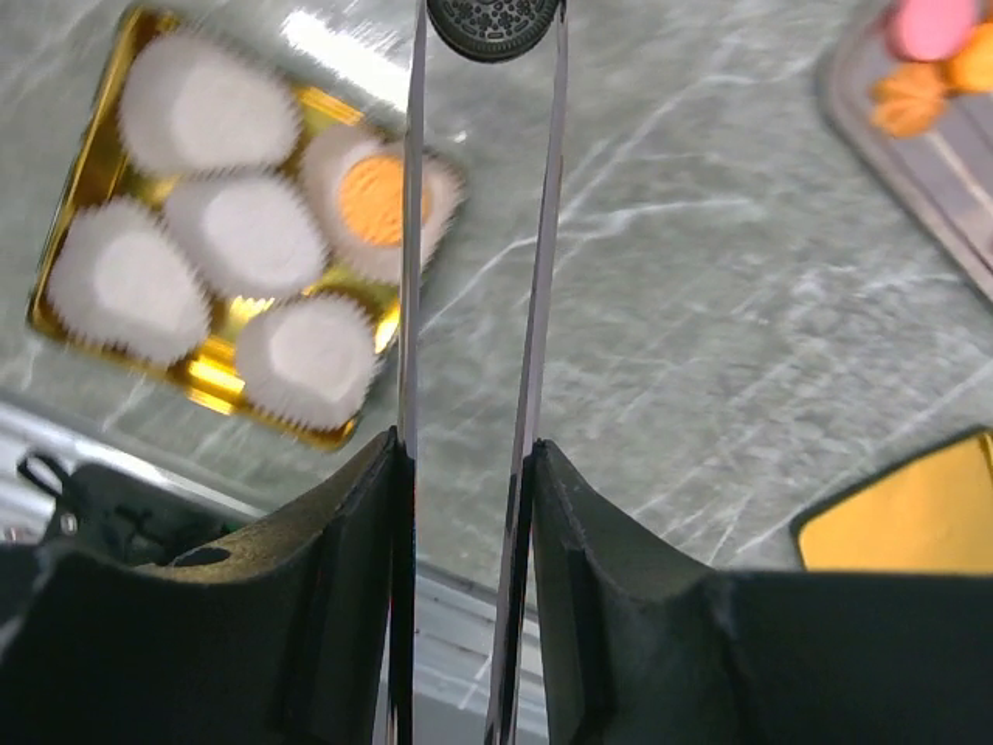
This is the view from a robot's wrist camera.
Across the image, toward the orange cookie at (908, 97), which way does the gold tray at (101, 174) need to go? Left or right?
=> right
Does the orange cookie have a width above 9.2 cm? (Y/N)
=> N
